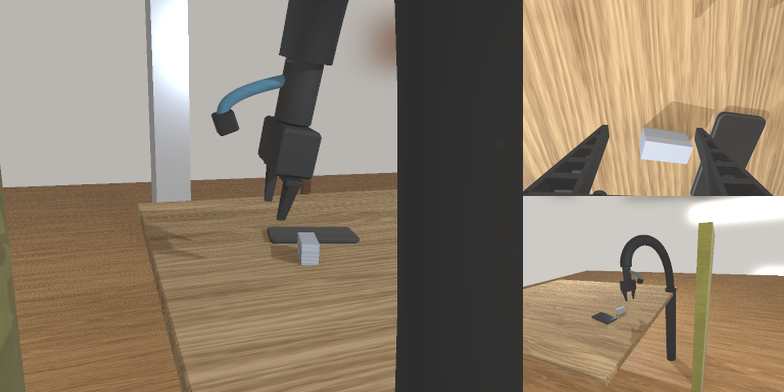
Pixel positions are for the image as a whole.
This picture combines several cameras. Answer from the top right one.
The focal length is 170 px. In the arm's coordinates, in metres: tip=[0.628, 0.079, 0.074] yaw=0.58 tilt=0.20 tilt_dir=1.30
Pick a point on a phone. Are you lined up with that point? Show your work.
Phone: pixel (733, 140)
Where the gripper would land: (642, 95)
Gap right in the picture ≈ 0.120 m
Gap up in the picture ≈ -0.063 m
Picture right, in the arm's axes = (cos(yaw), sin(yaw)) = (cos(0.58), sin(0.58)) = (0.836, 0.548)
Picture up, in the arm's axes = (-sin(yaw), cos(yaw)) = (-0.548, 0.836)
Move = gap right × picture right + gap up × picture up = 0.120 × (0.836, 0.548) + (-0.063) × (-0.548, 0.836) = (0.135, 0.013) m
Goal = tip + move = (0.628, 0.079) + (0.135, 0.013) = (0.763, 0.092) m
Length of the move = √(0.135² + 0.013²) = 0.136 m
Lined up (within 0.02 m)? 0.136 ≥ 0.02, so no
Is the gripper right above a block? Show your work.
Block: pixel (665, 145)
Where the gripper would land: (642, 95)
Gap right in the picture ≈ 0.022 m
Gap up in the picture ≈ -0.048 m
Picture right, in the arm's axes = (cos(yaw), sin(yaw)) = (cos(0.58), sin(0.58)) = (0.836, 0.548)
Picture up, in the arm's axes = (-sin(yaw), cos(yaw)) = (-0.548, 0.836)
Move = gap right × picture right + gap up × picture up = 0.022 × (0.836, 0.548) + (-0.048) × (-0.548, 0.836) = (0.045, -0.028) m
Goal = tip + move = (0.628, 0.079) + (0.045, -0.028) = (0.673, 0.051) m
Length of the move = √(0.045² + (-0.028)²) = 0.053 m
Lined up (within 0.02 m)? 0.053 ≥ 0.02, so no
